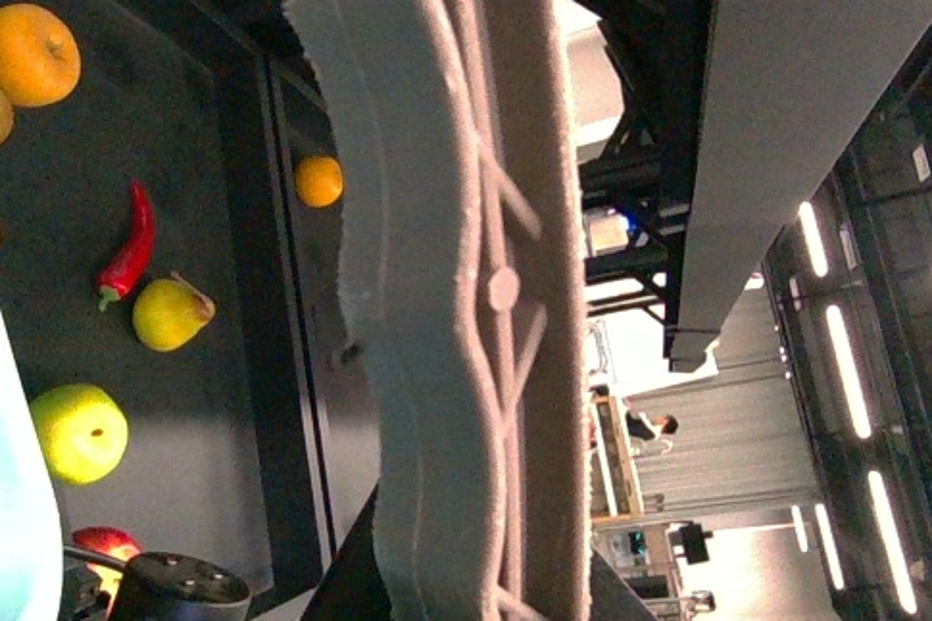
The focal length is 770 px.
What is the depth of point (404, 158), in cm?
6.4
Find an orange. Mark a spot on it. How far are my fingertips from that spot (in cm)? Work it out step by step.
Where the fingertips would meet: at (448, 488), depth ~ 10.2 cm
Orange: at (25, 50), depth ~ 60.4 cm
Forward = object depth - fingertip depth = 60.4 - 10.2 = 50.2 cm
Right of the fingertips ~ -29.1 cm
Down from the fingertips ~ -24.0 cm
Straight-line distance = sqrt(forward**2 + right**2 + down**2) = sqrt(50.2**2 + (-29.1)**2 + (-24.0)**2) = 62.8 cm
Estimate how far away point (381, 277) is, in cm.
6.5
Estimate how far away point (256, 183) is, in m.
0.969
